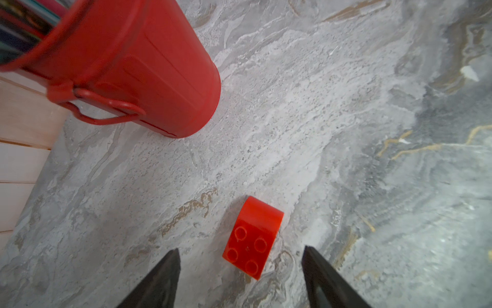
how wide is the small red lego brick, more than 2 centimetres? Return a boolean. -> True
What's the distance to the small red lego brick from the camera position (cm)? Leave out the unit. -> 12.9
